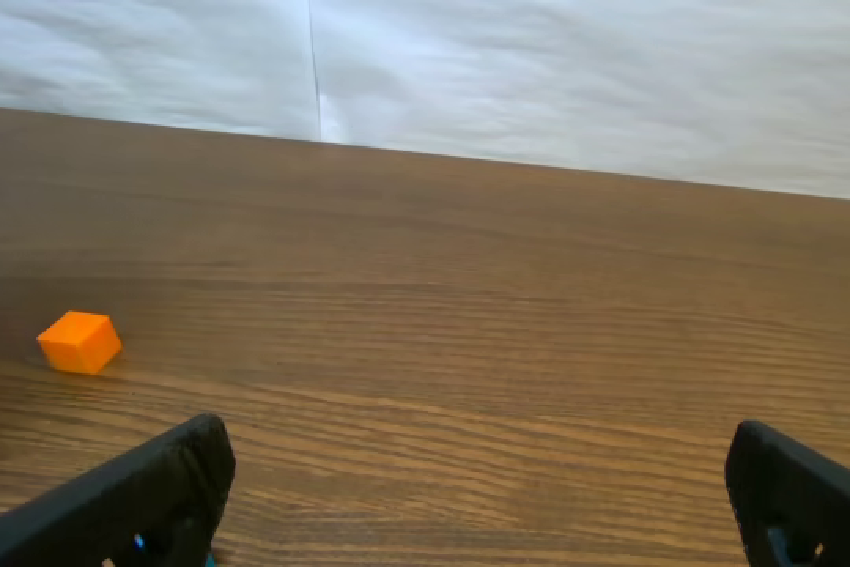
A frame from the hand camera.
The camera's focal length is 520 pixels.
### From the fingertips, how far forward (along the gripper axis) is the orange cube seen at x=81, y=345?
Around 17.2 centimetres

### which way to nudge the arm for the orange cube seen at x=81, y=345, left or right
Left

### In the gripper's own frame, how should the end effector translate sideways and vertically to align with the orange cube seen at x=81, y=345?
Left by 23.7 centimetres, down by 9.9 centimetres

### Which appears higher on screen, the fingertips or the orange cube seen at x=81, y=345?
The orange cube seen at x=81, y=345

